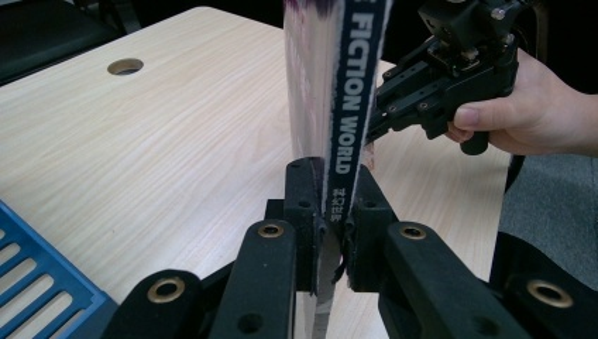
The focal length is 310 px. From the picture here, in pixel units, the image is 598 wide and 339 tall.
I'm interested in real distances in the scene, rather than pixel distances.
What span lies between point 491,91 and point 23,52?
1.144 metres

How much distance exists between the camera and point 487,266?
26.3 centimetres

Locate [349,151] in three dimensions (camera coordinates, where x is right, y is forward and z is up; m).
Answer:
(0.011, 0.067, 0.004)

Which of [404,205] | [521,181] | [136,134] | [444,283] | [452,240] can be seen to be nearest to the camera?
[444,283]

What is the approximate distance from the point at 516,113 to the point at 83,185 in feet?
1.243

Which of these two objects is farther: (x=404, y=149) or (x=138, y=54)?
(x=138, y=54)

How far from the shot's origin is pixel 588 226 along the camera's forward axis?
3.489 ft

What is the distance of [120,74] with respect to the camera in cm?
44.4

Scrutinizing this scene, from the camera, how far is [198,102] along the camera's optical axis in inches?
15.72

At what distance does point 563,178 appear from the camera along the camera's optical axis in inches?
47.88

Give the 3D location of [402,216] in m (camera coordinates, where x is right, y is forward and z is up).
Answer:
(0.100, 0.294, -0.045)

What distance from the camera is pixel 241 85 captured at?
43.1 cm

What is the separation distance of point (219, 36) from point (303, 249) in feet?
1.748

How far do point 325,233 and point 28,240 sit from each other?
295 millimetres

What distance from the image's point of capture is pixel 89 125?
1.181 ft

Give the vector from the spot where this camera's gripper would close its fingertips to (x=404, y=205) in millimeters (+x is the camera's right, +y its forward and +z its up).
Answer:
(94, 189, -28)

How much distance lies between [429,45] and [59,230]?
1.150ft

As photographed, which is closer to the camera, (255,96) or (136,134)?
(136,134)

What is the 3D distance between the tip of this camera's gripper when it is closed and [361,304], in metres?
0.161

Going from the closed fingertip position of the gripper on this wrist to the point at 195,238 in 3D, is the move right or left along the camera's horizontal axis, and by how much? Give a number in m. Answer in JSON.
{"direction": "left", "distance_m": 0.100}

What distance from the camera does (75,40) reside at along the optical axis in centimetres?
92.0

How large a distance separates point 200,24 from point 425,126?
1.613ft

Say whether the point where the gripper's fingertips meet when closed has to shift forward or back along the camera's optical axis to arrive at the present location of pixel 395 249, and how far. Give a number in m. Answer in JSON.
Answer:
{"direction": "back", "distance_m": 0.045}

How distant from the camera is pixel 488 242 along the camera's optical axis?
0.279 meters

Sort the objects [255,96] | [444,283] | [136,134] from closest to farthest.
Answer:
[444,283]
[136,134]
[255,96]

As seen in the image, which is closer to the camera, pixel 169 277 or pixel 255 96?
pixel 169 277

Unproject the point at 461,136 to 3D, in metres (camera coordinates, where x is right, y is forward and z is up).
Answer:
(0.139, 0.260, 0.028)
